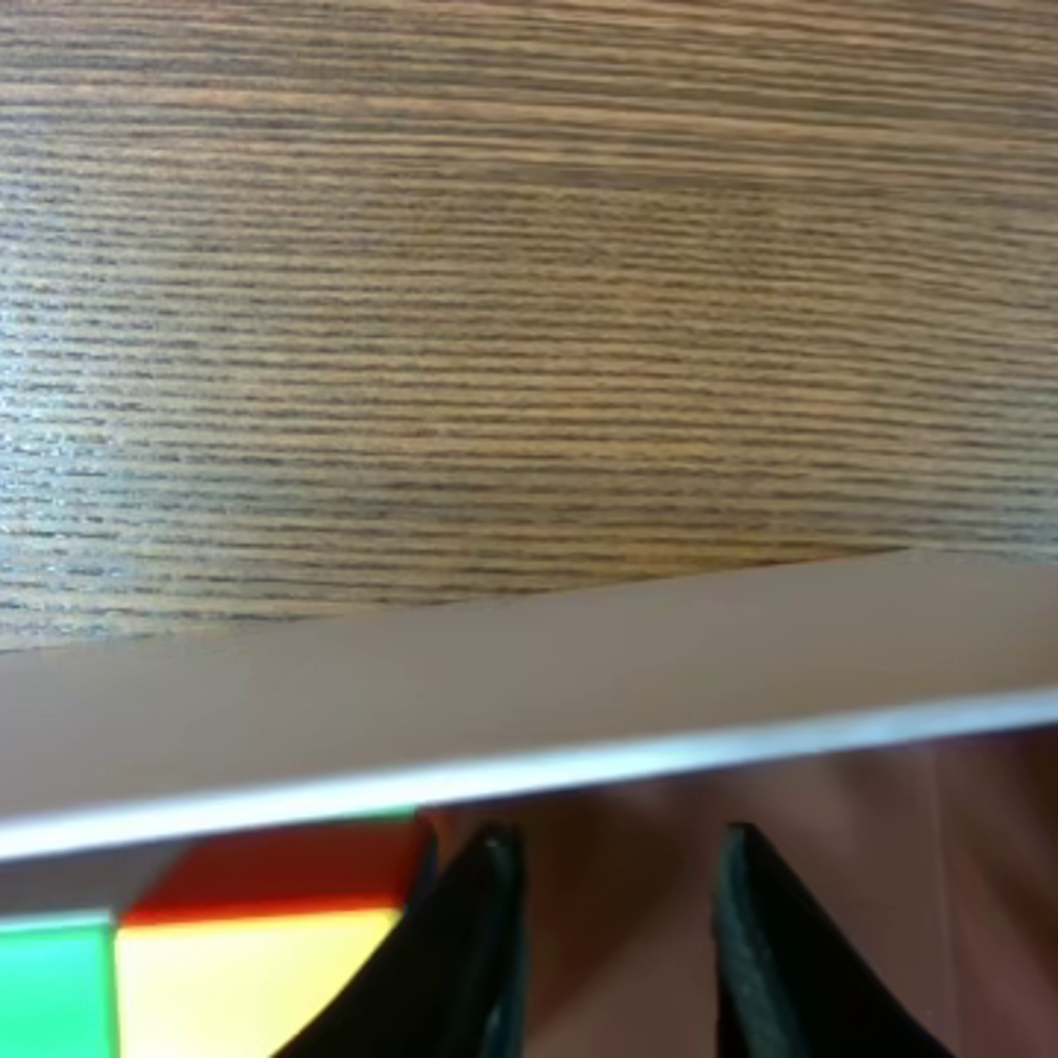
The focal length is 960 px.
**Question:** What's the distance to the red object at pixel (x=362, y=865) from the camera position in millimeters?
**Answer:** about 93 millimeters

